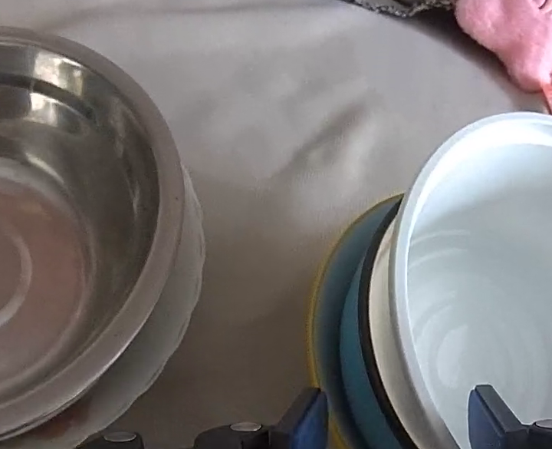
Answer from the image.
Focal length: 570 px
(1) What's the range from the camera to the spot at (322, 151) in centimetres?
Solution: 33.5 centimetres
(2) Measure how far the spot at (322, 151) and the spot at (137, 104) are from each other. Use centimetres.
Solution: 14.5 centimetres
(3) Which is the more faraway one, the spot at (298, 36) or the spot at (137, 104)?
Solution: the spot at (298, 36)
